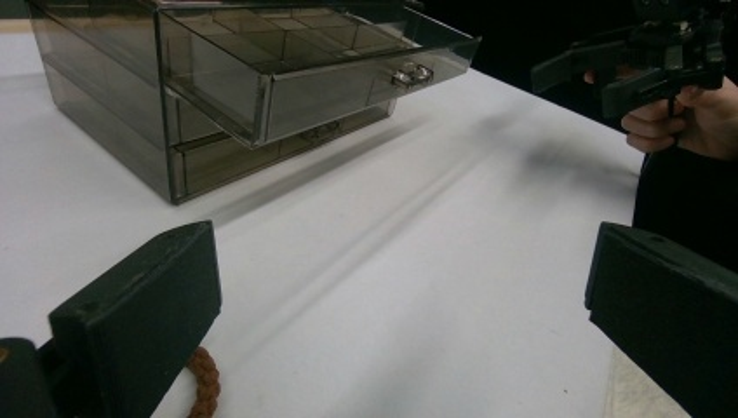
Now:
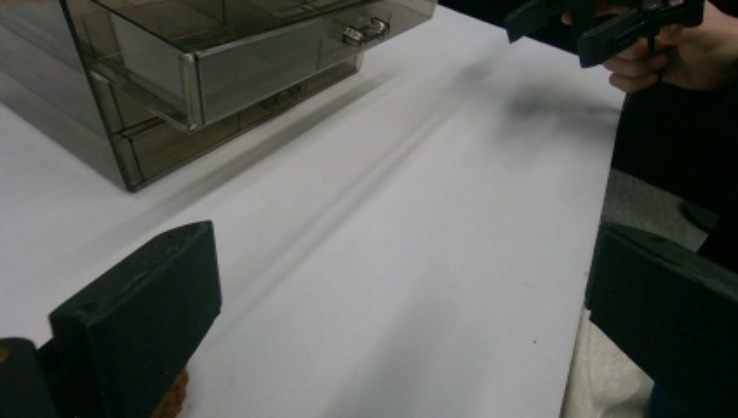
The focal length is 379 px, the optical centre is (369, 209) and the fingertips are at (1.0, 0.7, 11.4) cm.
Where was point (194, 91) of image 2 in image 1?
[264, 110]
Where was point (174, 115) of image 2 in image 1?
[239, 131]
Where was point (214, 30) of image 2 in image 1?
[274, 63]
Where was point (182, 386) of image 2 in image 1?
[214, 397]
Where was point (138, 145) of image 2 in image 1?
[189, 160]
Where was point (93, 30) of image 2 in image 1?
[173, 52]
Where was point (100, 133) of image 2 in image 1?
[158, 145]
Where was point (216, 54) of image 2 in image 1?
[289, 79]
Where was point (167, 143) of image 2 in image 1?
[215, 162]
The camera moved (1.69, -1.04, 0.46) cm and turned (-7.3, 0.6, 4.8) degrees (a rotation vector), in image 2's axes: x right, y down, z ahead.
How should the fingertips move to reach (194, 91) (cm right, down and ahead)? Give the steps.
In image 1: (264, 110)
Lens distortion: small
Without the rotation = (264, 110) rotated by (7.3, -0.6, -4.8) degrees = (245, 66)
Shift in x = 245 - 194 = 51 px
Pixels from centre = 245 - 369 = -124 px
Depth = (focal length × move right - pixels from centre × move ahead) / shift = (379 × 1.69 - (-124) × 0.46) / 51 = (640.51 - (-57.04)) / 51 = 697.55 / 51 = 13.7 cm
Right of the camera = (x - centre x) × depth / focal length = (194 - 369) × 13.7 / 379 = -6.3 cm
Down from the camera = (y - centre y) × depth / focal length = (91 - 209) × 13.7 / 379 = -4.3 cm
From the fingertips = (right, down, depth) - fingertips = (-6.3, -4.3, 13.7) - (1.0, 0.7, 11.4) = (-7.3, -5.0, 2.3) cm
Between the fingers? no
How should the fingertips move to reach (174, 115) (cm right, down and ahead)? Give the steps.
In image 1: (239, 131)
Lens distortion: small
Without the rotation = (239, 131) rotated by (7.3, -0.6, -4.8) degrees = (222, 91)
Shift in x = 222 - 174 = 48 px
Pixels from centre = 222 - 369 = -147 px
Depth = (focal length × move right - pixels from centre × move ahead) / shift = (379 × 1.69 - (-147) × 0.46) / 48 = (640.51 - (-67.62)) / 48 = 708.13 / 48 = 14.8 cm
Right of the camera = (x - centre x) × depth / focal length = (174 - 369) × 14.8 / 379 = -7.6 cm
Down from the camera = (y - centre y) × depth / focal length = (115 - 209) × 14.8 / 379 = -3.7 cm
From the fingertips = (right, down, depth) - fingertips = (-7.6, -3.7, 14.8) - (1.0, 0.7, 11.4) = (-8.6, -4.4, 3.4) cm
Between the fingers? no
